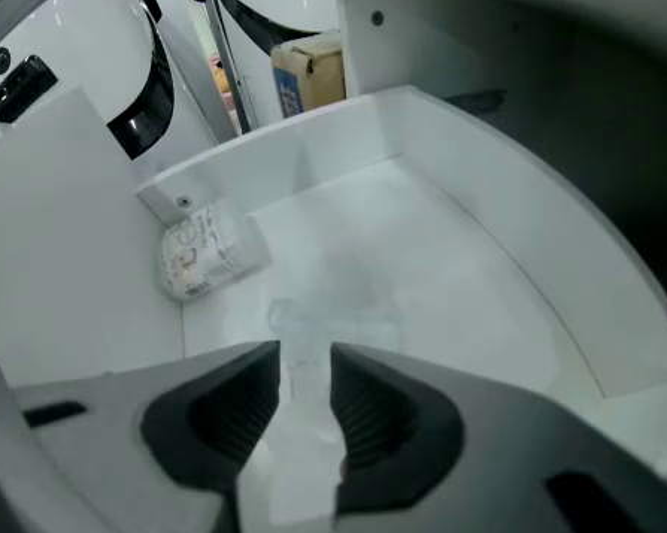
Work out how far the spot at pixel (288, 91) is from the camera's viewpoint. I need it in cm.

24.6

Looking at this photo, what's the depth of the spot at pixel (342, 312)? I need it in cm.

17.4

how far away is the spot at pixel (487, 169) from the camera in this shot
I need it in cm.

15.6

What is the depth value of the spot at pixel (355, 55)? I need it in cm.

16.1

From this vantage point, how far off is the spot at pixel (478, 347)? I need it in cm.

15.0

